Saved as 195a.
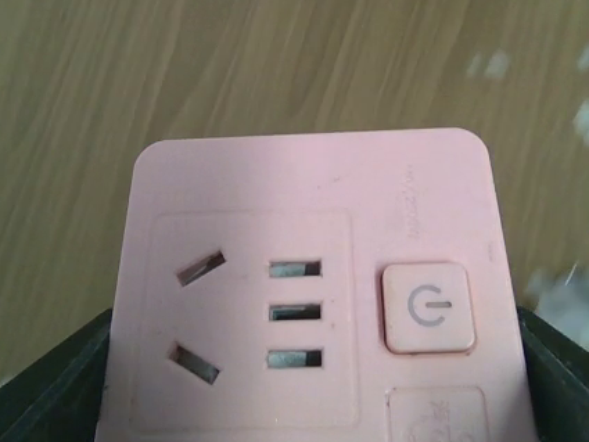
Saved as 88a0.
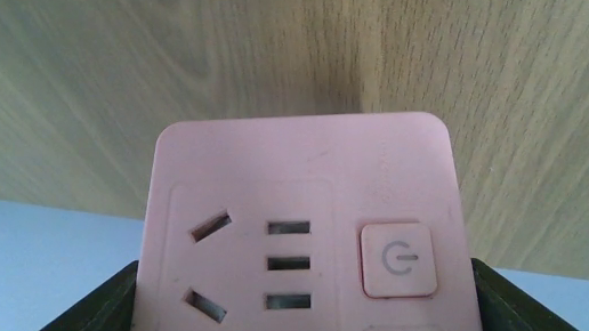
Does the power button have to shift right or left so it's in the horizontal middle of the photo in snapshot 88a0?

left

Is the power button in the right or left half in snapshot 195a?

right

